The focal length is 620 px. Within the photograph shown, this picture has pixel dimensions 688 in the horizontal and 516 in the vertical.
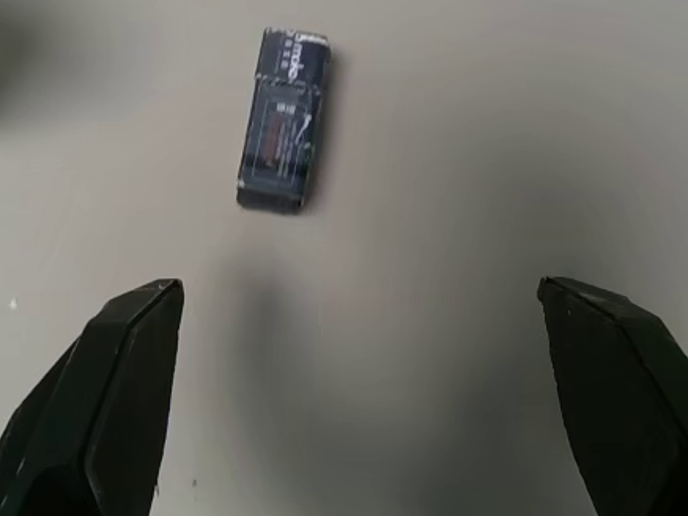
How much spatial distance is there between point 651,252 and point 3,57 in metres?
0.172

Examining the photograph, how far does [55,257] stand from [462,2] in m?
0.121

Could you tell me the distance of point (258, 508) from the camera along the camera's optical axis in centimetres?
15.1

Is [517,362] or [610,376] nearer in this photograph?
[610,376]

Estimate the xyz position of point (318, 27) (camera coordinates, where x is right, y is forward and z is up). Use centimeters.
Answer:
(-0.7, 15.7, 5.8)

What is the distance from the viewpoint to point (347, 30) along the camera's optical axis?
0.517 ft

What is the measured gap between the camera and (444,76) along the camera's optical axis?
0.159 m

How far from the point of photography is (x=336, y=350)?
6.07 inches

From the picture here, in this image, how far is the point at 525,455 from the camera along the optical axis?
0.157 meters

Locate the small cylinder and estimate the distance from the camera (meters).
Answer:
(282, 140), 0.148 meters

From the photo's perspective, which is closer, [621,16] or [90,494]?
[90,494]

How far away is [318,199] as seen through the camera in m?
0.156

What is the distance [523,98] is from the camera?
6.30 inches

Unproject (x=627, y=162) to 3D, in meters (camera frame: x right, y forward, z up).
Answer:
(0.072, 0.161, 0.024)

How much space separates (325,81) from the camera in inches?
6.04

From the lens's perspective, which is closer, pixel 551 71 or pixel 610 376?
pixel 610 376

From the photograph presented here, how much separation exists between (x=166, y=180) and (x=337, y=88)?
4.9 centimetres

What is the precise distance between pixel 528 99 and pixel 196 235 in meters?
0.090
